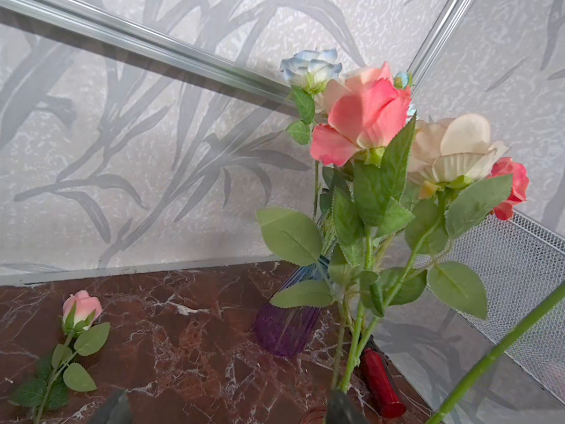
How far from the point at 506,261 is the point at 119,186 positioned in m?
0.728

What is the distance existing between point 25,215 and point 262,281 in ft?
1.666

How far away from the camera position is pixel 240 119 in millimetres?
599

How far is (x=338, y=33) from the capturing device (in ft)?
2.074

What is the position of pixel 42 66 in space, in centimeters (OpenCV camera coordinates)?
(-30.4, -17.3, 35.9)

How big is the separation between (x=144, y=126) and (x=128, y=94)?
0.054m

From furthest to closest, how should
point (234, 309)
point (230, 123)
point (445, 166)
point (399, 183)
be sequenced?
point (234, 309), point (230, 123), point (445, 166), point (399, 183)

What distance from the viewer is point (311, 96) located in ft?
1.647

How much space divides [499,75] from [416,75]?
0.153 metres

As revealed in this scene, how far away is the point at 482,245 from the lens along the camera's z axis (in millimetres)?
698

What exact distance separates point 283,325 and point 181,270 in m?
0.243

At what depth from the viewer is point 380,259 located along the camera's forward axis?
0.281 metres

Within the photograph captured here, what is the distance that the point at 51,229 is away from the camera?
1.538 ft

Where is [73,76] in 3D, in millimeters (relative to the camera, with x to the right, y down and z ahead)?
(-281, -170, 387)

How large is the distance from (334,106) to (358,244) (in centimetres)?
10.3

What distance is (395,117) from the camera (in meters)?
0.256

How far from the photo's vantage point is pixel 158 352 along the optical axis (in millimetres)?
473

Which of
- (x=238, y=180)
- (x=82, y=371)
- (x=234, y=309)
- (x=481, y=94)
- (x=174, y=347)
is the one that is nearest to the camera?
(x=82, y=371)

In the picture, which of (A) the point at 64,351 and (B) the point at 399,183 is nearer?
(B) the point at 399,183

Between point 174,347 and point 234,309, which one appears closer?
point 174,347

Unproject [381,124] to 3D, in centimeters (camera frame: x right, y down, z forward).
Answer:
(6.9, -5.9, 25.0)

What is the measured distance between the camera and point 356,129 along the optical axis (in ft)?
0.827

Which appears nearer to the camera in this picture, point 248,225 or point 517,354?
point 517,354
